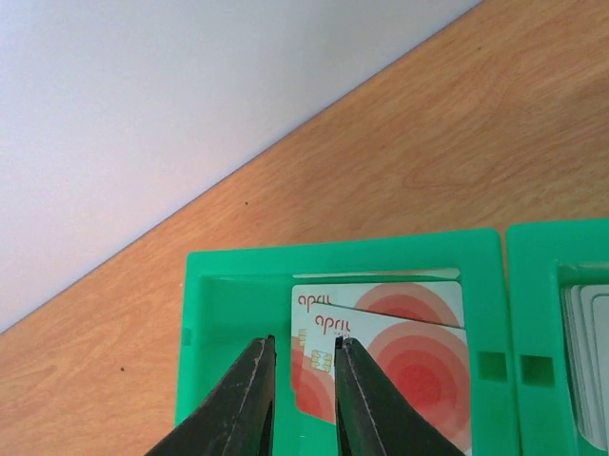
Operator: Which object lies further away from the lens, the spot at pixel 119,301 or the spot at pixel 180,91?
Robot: spot at pixel 119,301
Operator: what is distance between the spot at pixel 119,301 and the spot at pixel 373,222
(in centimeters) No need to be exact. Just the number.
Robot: 23
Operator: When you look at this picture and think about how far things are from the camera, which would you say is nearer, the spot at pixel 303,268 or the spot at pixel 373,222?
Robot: spot at pixel 303,268
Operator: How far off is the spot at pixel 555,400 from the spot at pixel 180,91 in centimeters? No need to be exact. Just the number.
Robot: 20
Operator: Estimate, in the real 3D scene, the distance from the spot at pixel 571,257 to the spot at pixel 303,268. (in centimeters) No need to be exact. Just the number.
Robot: 8
